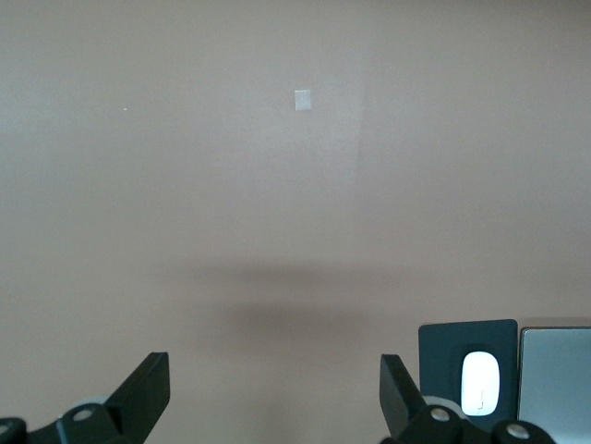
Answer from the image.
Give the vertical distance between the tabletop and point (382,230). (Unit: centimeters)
0.0

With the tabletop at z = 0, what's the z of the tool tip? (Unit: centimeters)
41.3

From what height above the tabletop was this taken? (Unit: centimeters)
56.8

